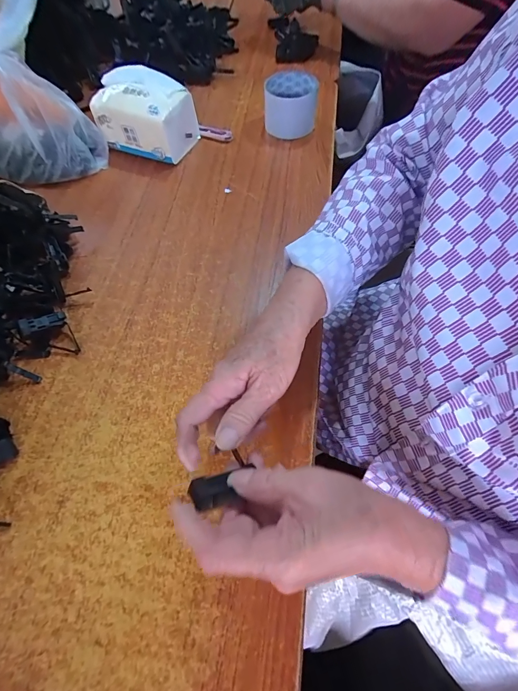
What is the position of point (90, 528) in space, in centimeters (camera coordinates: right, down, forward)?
(-14.9, 16.3, 29.2)

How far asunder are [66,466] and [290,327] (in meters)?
0.26

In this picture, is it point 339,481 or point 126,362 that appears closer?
point 339,481

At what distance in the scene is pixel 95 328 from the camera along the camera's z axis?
0.39 metres

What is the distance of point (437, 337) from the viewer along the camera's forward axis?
230 mm

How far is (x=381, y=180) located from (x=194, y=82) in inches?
21.14

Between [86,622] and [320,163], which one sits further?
[320,163]

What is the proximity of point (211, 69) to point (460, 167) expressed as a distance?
0.64 meters

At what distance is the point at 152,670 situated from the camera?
0.25 metres

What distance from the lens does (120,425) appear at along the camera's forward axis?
33.4 cm

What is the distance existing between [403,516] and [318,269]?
187 millimetres

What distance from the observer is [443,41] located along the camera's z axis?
0.56 metres

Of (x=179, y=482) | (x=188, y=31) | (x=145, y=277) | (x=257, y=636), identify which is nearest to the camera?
(x=257, y=636)

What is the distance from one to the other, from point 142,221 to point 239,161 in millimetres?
185

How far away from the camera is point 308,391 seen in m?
0.34

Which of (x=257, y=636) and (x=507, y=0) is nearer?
(x=257, y=636)

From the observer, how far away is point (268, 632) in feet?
0.84

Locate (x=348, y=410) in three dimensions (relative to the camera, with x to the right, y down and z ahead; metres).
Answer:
(0.099, 0.071, 0.361)

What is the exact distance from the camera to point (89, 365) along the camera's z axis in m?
0.37

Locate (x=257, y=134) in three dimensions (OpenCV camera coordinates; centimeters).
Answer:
(-0.3, -35.7, 55.7)

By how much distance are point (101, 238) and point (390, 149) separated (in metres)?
0.37

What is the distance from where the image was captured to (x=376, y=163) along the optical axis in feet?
0.99

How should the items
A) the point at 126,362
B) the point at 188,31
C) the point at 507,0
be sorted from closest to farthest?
the point at 126,362 → the point at 507,0 → the point at 188,31
